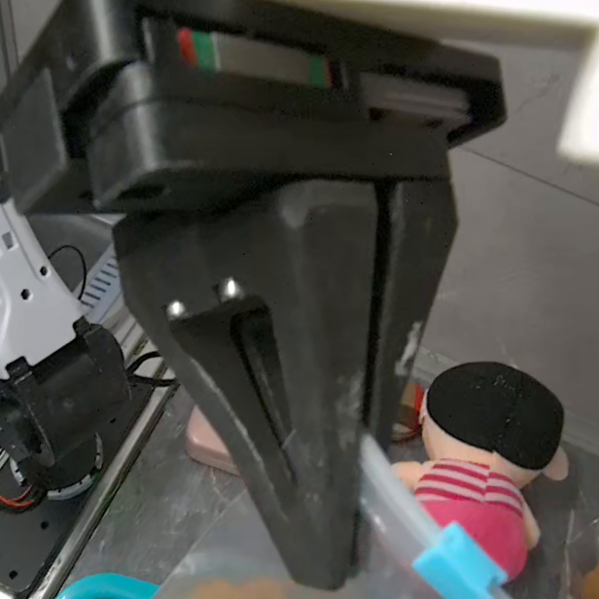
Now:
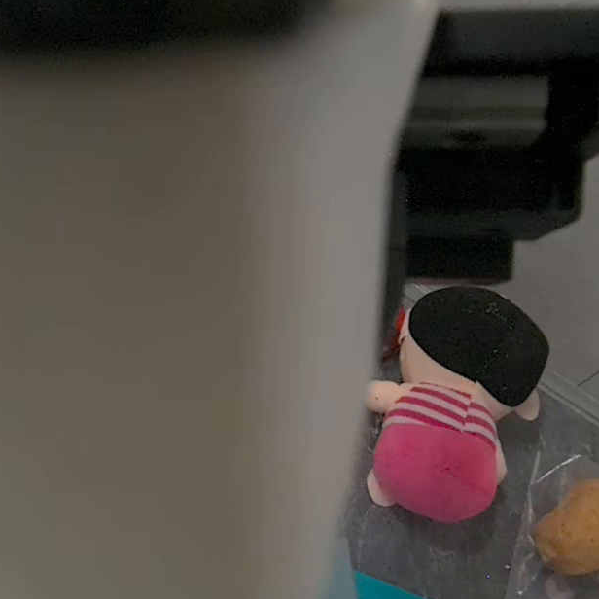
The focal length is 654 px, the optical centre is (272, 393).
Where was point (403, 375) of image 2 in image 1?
[427, 453]
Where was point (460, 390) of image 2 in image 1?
[478, 462]
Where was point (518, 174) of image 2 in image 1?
moved
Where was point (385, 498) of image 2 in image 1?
hidden
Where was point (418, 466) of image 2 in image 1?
hidden
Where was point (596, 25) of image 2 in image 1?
moved
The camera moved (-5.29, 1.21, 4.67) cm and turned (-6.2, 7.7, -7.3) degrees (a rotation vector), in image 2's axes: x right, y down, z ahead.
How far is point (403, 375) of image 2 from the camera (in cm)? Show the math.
Match in image 1: (427, 453)
Lens distortion: small
With the camera's turn undone = (427, 453) rotated by (6.2, -7.7, 7.3) degrees = (332, 395)
Disparity in x = 332 − 403 = -71 px
Pixels from centre = 332 − 272 = 60 px
Depth = (focal length × move right − pixels from centre × move ahead) / disparity = (654 × (-5.29) − 60 × 4.67) / (-71) = (-3459.66 − 280.2) / (-71) = -3739.86 / (-71) = 52.7 cm
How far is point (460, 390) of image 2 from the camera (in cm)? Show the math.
Match in image 1: (478, 462)
Lens distortion: small
With the camera's turn undone = (478, 462) rotated by (6.2, -7.7, 7.3) degrees = (378, 409)
Disparity in x = 378 − 460 = -82 px
Pixels from centre = 378 − 272 = 106 px
Depth = (focal length × move right − pixels from centre × move ahead) / disparity = (654 × (-5.29) − 106 × 4.67) / (-82) = (-3459.66 − 495.02) / (-82) = -3954.68 / (-82) = 48.2 cm
